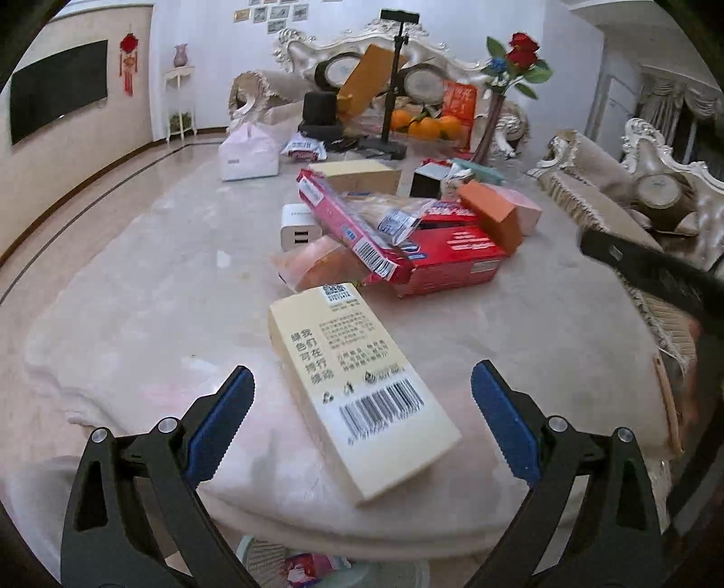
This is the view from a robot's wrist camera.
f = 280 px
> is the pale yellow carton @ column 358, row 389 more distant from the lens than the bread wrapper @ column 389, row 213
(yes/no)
no
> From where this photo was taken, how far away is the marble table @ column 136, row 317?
16.9 cm
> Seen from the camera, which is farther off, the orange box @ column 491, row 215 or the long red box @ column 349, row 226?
the orange box
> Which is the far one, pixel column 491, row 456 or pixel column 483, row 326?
pixel column 483, row 326
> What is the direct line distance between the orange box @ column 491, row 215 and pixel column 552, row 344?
13.6 cm
